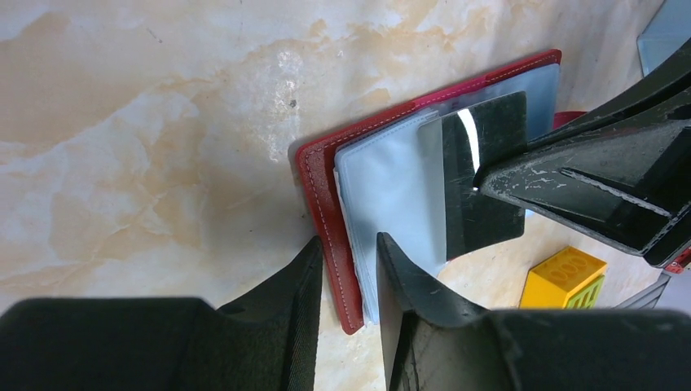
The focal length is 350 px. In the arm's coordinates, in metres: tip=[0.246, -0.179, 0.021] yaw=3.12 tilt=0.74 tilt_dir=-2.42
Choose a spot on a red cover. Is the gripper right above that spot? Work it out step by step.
Red cover: pixel (318, 151)
Going straight down, the gripper lands at: (345, 236)
Gap right in the image ≈ -0.011 m
Gap up in the image ≈ 0.040 m
Image right, in the arm's axes = (cos(yaw), sin(yaw)) = (cos(3.12), sin(3.12)) = (-1.000, 0.022)
Image up, in the arm's axes = (-sin(yaw), cos(yaw)) = (-0.022, -1.000)
Move = gap right × image right + gap up × image up = -0.011 × (-1.000, 0.022) + 0.040 × (-0.022, -1.000) = (0.010, -0.040) m
Goal = tip + move = (0.246, -0.179) + (0.010, -0.040) = (0.256, -0.219) m
Length of the move = √(0.010² + (-0.040)²) = 0.041 m
Lined up (within 0.02 m)? 0.041 ≥ 0.02, so no
